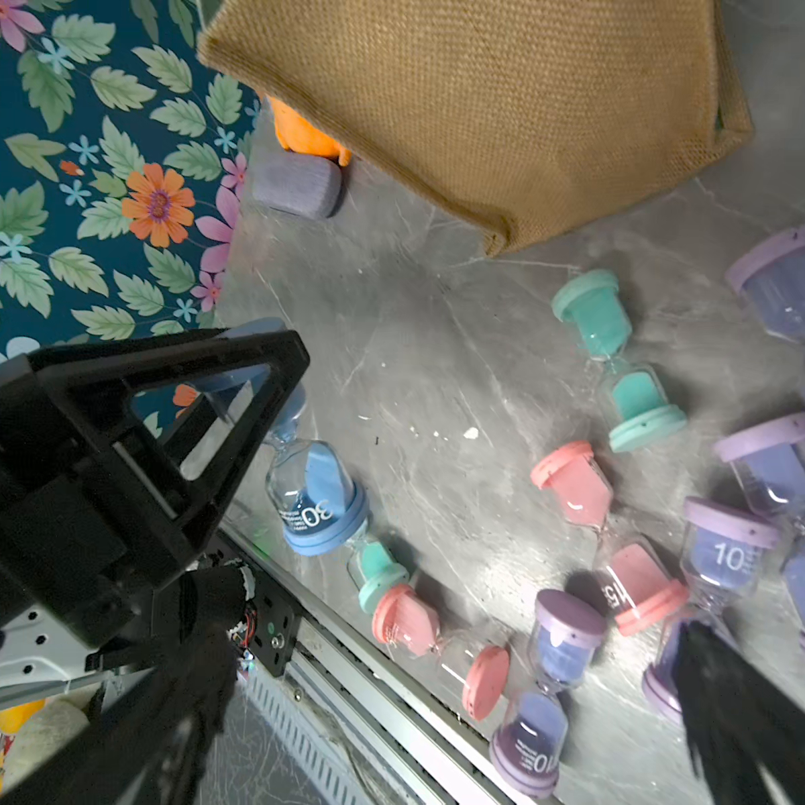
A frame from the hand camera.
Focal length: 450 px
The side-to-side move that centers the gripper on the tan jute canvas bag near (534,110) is 5 centimetres to the right.
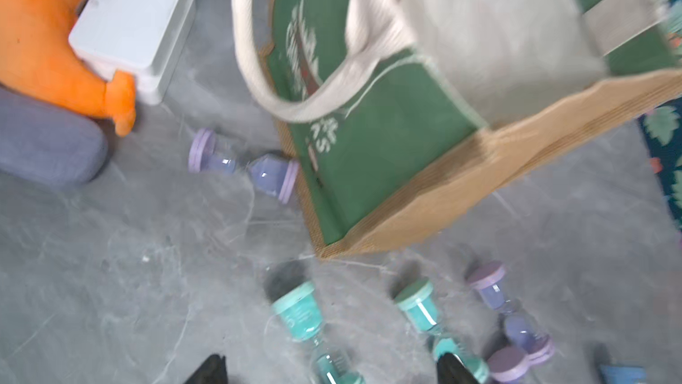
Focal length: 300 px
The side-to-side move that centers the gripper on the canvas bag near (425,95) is 4 centimetres to the right.
